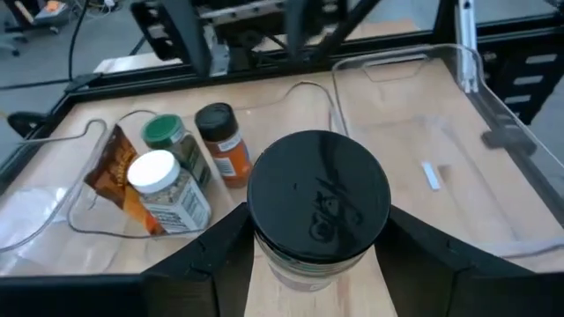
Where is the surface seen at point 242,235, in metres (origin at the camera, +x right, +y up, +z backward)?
(-0.012, -0.021, -0.081)

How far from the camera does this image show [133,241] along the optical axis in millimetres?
342

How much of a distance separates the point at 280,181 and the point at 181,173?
0.215 m

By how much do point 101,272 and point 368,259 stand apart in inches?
11.62

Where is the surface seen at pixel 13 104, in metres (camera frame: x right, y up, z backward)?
(-2.236, 0.473, -2.335)

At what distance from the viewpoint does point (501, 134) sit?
1.191 feet

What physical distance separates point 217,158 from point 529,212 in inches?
13.40

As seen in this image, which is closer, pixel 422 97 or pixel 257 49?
pixel 422 97

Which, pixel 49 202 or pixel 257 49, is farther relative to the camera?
pixel 257 49

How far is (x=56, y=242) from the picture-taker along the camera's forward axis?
0.355 meters

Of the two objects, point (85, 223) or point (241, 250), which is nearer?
point (241, 250)

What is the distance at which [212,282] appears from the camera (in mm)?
59

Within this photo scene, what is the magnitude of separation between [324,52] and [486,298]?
506 millimetres

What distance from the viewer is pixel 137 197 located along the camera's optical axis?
285 millimetres

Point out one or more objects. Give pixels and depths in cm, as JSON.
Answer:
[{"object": "jar", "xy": [318, 202], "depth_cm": 8.0}]

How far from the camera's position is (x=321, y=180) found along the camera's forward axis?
0.272 feet

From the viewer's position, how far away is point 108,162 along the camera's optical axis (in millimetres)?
268

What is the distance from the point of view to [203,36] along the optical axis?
0.214 metres
